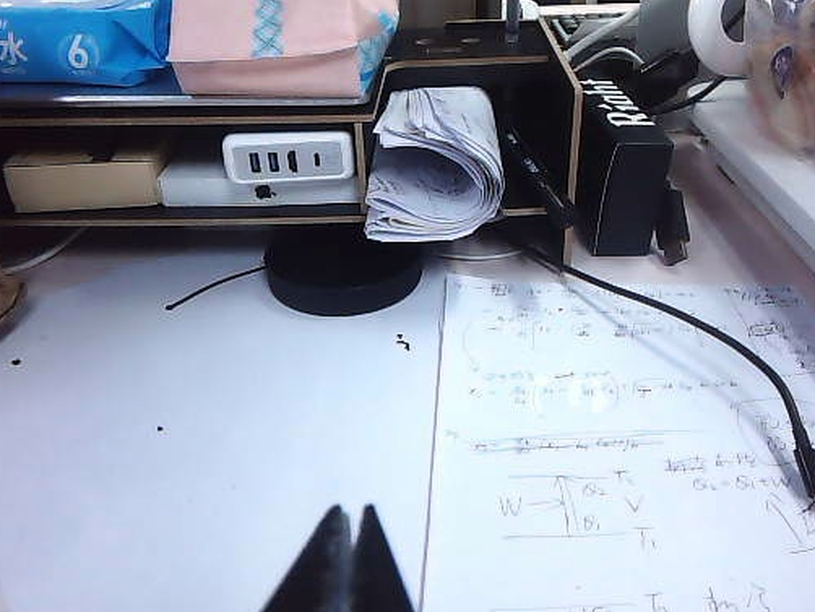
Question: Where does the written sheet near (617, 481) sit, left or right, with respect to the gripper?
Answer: right

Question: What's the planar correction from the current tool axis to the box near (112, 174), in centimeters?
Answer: left by 19.1 / down by 12.8

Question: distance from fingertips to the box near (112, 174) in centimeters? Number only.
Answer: 41.0

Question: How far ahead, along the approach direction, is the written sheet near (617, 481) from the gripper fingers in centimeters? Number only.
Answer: 15.3

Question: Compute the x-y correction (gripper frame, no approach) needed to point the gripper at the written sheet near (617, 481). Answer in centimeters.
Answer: right by 8.8 / down by 17.6

